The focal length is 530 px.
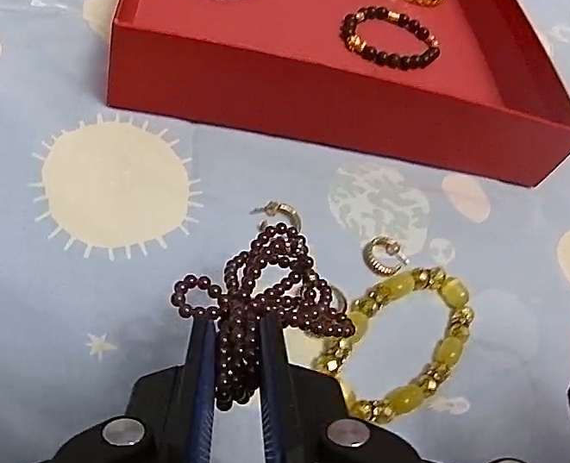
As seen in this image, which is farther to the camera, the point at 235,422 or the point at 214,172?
the point at 214,172

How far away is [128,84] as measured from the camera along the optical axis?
210mm

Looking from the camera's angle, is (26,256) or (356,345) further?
(356,345)

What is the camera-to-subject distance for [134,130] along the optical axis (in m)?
0.220

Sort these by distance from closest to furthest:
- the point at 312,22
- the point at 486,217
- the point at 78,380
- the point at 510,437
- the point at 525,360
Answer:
the point at 78,380 < the point at 510,437 < the point at 525,360 < the point at 486,217 < the point at 312,22

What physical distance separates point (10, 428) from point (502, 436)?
190mm

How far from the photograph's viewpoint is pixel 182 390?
0.088 meters

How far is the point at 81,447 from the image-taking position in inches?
2.69

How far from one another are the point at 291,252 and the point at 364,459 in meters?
0.080

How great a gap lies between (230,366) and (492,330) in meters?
0.153

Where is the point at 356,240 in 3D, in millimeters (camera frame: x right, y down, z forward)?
(31, 4, 230)

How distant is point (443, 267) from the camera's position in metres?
0.237

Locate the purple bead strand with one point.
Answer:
[263,292]

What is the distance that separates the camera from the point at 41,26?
23.3 cm

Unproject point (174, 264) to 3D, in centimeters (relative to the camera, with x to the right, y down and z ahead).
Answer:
(-4.1, 1.2, 19.6)

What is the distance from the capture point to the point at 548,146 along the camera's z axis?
25.4 cm

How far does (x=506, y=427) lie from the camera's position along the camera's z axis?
20.5 cm
